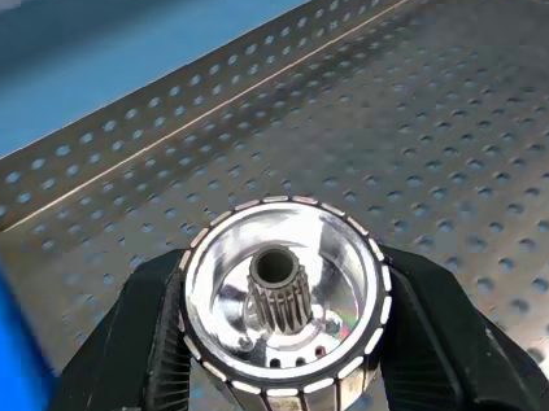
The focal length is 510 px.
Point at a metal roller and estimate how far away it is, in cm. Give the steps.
Pixel: (284, 313)
Edge pixels: (182, 311), (390, 311)
Size in the image = 390 - 182 = 208 px
Physical size ~ 3.5 cm
Distance from the camera = focal length * physical size / size in the image = 510 * 3.5 / 208 = 8.6 cm
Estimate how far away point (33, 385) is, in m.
0.156
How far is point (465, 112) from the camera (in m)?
0.293
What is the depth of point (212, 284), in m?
0.095
